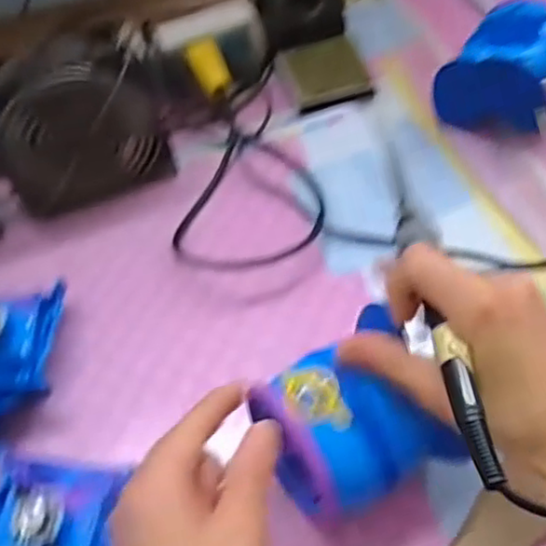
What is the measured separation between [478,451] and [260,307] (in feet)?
0.707

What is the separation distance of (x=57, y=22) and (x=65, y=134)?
6.81 inches

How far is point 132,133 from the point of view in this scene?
505 mm

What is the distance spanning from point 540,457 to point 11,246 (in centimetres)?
39.9

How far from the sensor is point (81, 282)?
0.481 metres

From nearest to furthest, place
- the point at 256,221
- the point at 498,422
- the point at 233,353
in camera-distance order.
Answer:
the point at 498,422, the point at 233,353, the point at 256,221

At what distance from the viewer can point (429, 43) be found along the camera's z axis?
60.0cm

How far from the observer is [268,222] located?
19.27 inches

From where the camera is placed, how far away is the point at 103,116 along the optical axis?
19.33 inches

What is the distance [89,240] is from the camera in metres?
0.508

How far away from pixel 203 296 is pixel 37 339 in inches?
4.27

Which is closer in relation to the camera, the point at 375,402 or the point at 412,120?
the point at 375,402

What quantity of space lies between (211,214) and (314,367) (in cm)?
19.6

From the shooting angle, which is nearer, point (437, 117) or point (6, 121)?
point (6, 121)

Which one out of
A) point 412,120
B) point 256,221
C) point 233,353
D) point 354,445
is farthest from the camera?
point 412,120

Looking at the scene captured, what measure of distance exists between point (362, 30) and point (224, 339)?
1.156 ft

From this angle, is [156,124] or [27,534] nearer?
[27,534]

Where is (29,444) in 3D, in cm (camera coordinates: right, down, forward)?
(-14.4, 10.2, 40.3)

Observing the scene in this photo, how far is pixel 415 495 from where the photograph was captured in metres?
0.358

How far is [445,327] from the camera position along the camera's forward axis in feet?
0.969

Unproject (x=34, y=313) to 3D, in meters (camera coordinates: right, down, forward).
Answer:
(-0.152, 0.026, 0.437)

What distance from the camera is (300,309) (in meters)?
0.447

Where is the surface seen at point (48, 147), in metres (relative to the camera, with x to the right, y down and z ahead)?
(-0.159, -0.089, 0.484)
